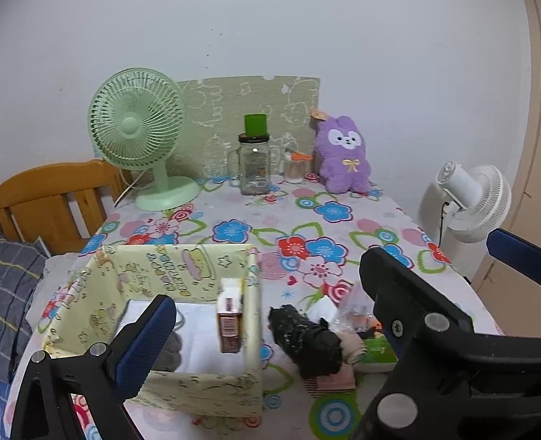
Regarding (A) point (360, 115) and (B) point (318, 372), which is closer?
(B) point (318, 372)

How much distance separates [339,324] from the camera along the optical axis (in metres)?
0.24

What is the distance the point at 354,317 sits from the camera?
0.790ft

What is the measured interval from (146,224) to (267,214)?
0.26 metres

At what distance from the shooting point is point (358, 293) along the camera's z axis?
263 mm

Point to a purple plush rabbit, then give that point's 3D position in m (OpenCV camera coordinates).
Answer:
[344, 154], at (0.184, -0.164, 0.582)

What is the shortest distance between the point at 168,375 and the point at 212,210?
16.56 inches

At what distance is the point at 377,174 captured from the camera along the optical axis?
75.2 centimetres

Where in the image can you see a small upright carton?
(229, 319)

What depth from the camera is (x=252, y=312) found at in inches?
7.35

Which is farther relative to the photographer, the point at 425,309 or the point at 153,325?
the point at 153,325

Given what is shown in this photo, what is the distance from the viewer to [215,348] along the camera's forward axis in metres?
0.24

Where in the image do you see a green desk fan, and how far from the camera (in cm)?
(137, 138), 41.1 cm

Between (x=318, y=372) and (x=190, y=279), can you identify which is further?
(x=190, y=279)

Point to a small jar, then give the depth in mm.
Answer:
[294, 169], 636 mm

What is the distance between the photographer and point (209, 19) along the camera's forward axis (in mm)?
475

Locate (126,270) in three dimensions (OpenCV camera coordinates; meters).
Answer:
(-0.179, 0.062, 0.265)

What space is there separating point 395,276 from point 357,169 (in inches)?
21.96

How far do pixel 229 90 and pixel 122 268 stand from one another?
0.52 meters

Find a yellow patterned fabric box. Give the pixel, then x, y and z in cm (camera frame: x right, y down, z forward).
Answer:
(177,266), at (-10.6, 5.3, 26.6)

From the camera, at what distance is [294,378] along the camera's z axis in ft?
0.72

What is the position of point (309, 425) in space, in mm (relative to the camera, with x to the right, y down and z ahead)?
(35, 194, 172)

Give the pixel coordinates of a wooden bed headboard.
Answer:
(44, 202)
